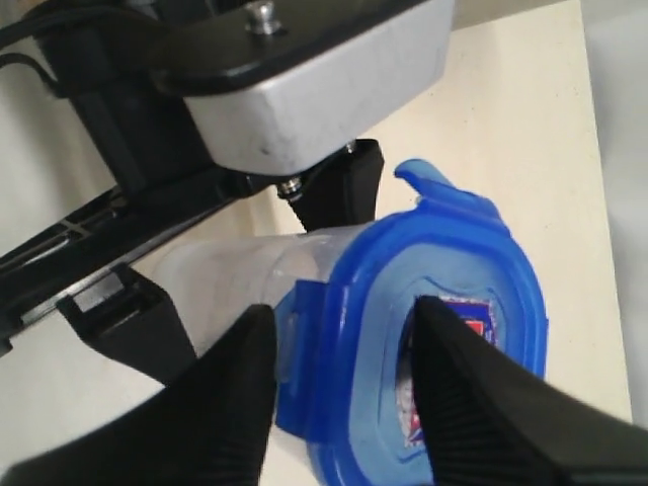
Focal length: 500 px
camera to the blue lid at pixel (446,263) distance pls
(in m)
=> Looks like 0.126m.
Please determine whether pixel (268,461) is closer to the camera than pixel (565,177). True or false?
=> true
Depth to pixel (369,451), please. (in m)
=> The camera is 0.111m from pixel (369,451).
